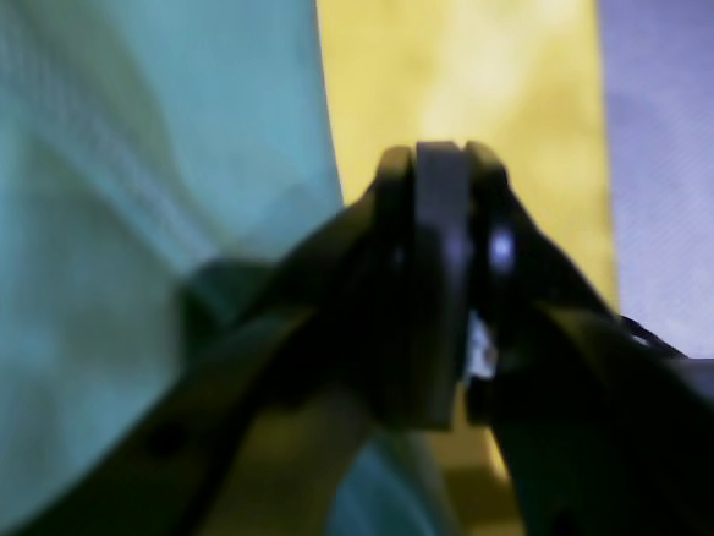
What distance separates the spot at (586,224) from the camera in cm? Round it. 18 cm.
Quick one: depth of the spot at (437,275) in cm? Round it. 10 cm.
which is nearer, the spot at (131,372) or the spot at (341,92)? The spot at (131,372).
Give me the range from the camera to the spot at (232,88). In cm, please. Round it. 17 cm.
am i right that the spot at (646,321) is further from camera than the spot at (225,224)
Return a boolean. True
